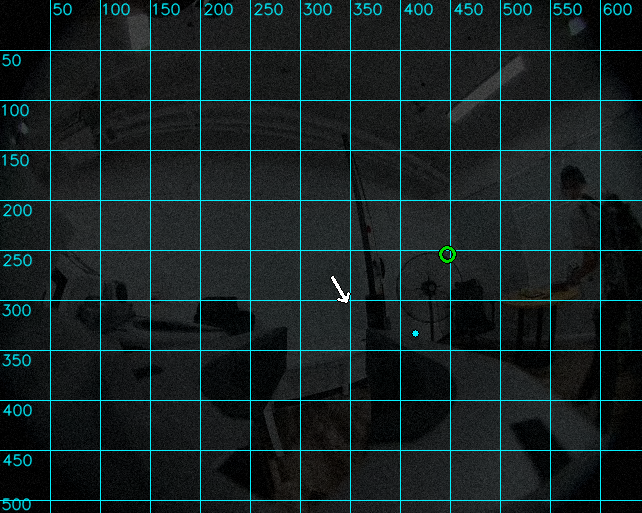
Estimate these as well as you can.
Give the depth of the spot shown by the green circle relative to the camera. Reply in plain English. Somewhere near 2.35m.
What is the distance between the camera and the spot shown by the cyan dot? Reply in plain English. The depth is 1.78m.
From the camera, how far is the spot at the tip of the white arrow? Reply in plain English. 1.54m.
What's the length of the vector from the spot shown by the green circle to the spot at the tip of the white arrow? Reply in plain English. Straight line: 2.29m.
